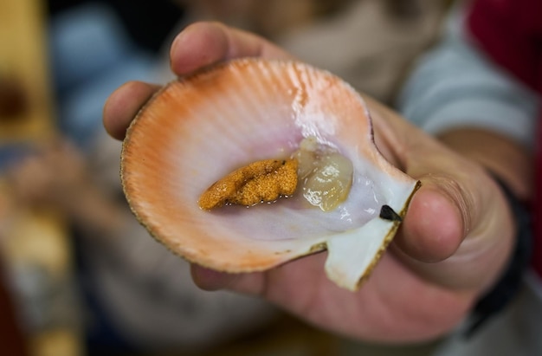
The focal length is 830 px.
Could you tell me how far apart the spot at x=157, y=139 and the open seashell at x=251, y=134 really are in inches? I get 1.4 in.
Could you tell me how far apart the spot at x=338, y=116 and the spot at x=244, y=226 really are in inches? I get 2.0 in.
I want to know how far the open seashell is from the camera. Use inches. Its depth is about 10.7 in.
Depth of the spot at x=157, y=139 from the viewer in inches? Around 9.8 in.
